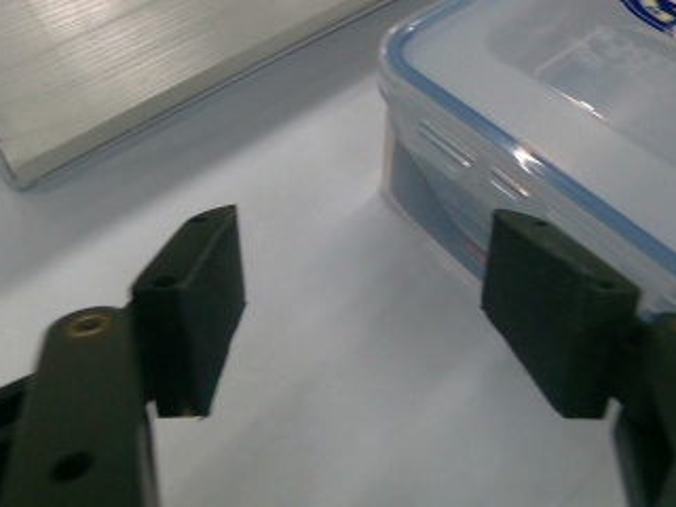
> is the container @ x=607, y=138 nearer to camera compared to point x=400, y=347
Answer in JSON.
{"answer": true}
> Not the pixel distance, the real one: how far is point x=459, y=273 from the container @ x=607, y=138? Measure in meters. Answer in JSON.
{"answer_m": 0.070}
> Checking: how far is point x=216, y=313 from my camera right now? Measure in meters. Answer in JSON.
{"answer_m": 0.090}
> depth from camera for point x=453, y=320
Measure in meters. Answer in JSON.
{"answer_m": 0.163}
